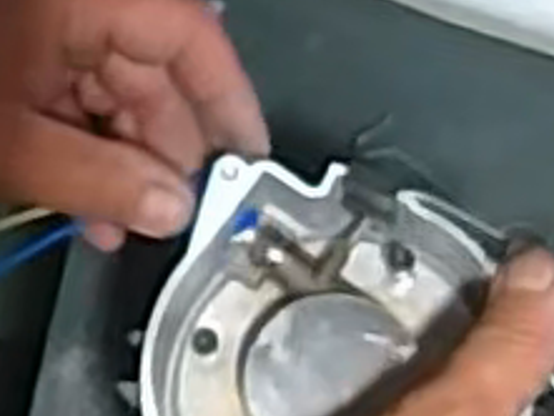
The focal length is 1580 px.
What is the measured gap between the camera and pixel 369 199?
0.460 meters

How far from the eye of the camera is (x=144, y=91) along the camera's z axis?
486 mm

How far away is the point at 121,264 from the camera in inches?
26.82

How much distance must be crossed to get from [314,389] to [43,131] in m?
0.107

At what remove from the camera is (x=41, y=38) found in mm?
446

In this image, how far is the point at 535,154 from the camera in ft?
2.219

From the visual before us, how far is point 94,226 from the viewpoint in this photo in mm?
499

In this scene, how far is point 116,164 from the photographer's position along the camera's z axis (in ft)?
1.526

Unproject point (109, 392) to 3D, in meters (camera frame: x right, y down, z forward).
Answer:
(-0.070, 0.076, 0.657)

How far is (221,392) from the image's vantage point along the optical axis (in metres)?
0.478

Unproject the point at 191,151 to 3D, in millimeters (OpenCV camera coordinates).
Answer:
(-26, -17, 490)

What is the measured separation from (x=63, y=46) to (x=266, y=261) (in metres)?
0.089

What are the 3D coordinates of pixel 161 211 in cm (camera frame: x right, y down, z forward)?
(-3.4, 0.1, 46.8)

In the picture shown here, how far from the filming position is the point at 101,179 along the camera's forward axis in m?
0.462

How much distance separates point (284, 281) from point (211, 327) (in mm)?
27

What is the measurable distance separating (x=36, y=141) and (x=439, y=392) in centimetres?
13.8

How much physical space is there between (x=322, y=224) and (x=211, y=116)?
0.048 metres
